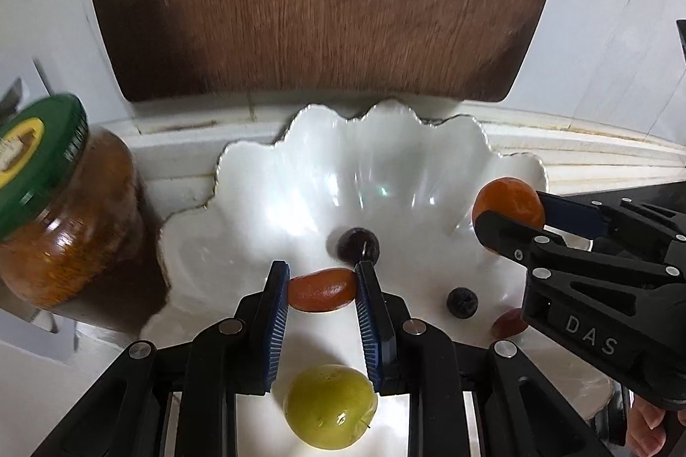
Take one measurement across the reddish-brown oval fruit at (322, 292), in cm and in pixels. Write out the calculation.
Physical size ≈ 1.6 cm
Edges: (318, 271), (326, 311)
Size in pixels = √((326 − 318)² + (311 − 271)²) = 41 px
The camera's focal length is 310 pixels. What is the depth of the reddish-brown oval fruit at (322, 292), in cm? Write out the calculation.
Distance from the camera = focal length × physical size ÷ size in pixels = 310 × 1.6 ÷ 41 = 12.1 cm
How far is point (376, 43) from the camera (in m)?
0.15
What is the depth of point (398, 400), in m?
0.15
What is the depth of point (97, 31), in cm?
14.6
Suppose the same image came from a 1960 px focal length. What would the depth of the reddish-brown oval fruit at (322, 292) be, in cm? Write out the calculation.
Distance from the camera = focal length × physical size ÷ size in pixels = 1960 × 1.6 ÷ 41 = 76.5 cm
